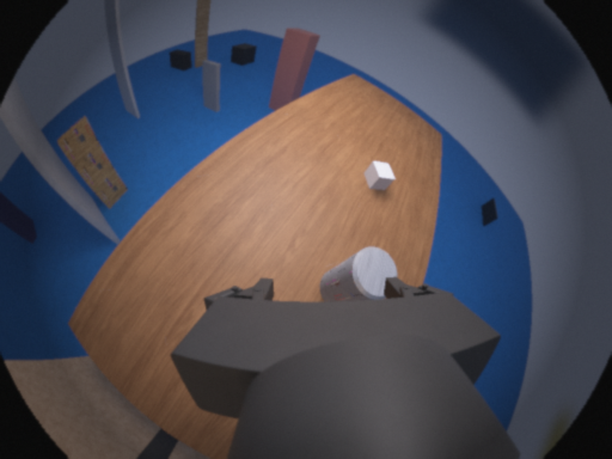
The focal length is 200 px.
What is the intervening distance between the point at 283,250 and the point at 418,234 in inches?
12.77

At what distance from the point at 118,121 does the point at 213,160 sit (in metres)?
2.330

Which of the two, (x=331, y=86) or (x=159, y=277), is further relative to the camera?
(x=331, y=86)

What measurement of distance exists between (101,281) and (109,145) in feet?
6.746

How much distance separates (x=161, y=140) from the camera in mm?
1384

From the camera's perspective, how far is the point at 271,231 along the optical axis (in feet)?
1.131

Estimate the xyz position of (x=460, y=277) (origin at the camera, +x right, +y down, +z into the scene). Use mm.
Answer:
(1597, 499, 1652)

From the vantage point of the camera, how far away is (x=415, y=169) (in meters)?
0.553

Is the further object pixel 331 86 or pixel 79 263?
pixel 79 263

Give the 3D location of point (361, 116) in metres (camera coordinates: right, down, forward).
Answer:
(0.185, -0.377, 0.595)

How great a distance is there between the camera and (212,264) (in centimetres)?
29.4

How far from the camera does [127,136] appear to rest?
129.7cm

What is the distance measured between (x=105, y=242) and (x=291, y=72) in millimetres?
2016

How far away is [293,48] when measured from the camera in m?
1.243

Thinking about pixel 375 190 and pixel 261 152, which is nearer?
pixel 261 152

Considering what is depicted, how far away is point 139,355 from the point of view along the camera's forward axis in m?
0.196

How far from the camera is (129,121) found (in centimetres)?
137.2
